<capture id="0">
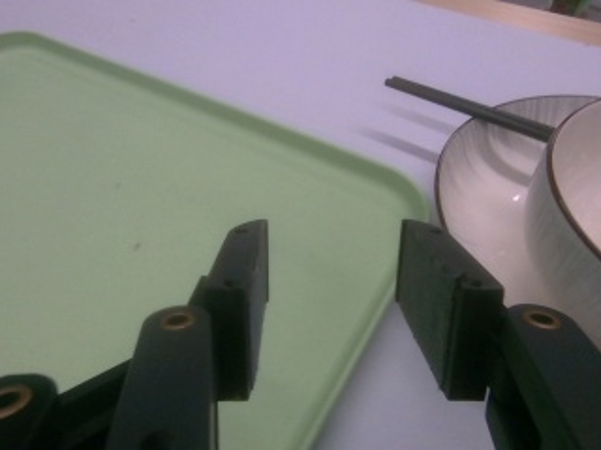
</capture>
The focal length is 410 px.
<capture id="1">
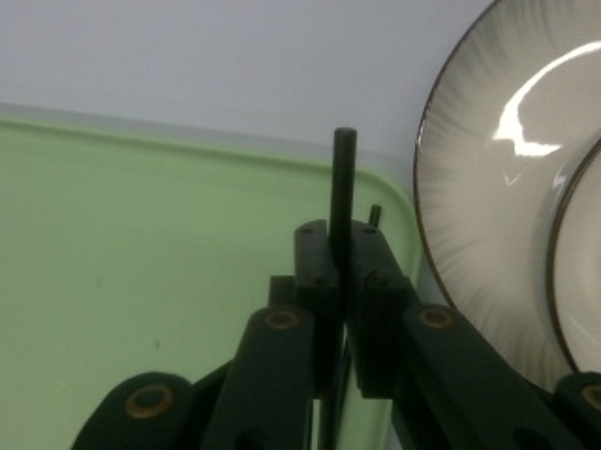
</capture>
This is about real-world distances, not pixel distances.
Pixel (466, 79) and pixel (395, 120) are 0.035 metres apart.
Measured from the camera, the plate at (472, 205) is 0.173 metres away.
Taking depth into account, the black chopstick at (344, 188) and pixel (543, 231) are 0.125 metres apart.
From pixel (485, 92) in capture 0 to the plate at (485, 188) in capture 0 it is 0.111 metres.
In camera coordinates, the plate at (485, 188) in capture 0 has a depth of 0.220 metres.
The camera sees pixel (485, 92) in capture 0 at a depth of 0.294 metres.
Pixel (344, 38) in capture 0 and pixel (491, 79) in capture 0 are 0.124 metres apart.
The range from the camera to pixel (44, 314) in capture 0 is 0.186 metres.
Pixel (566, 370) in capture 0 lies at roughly 0.057 metres from the camera.
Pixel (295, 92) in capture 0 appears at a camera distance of 0.297 metres.
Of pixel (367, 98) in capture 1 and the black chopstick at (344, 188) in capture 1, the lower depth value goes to the black chopstick at (344, 188) in capture 1.
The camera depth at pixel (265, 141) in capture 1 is 0.205 metres.
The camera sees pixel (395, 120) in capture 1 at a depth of 0.190 metres.
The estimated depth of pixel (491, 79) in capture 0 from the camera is 0.304 metres.
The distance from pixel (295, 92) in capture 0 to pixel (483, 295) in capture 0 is 0.253 metres.
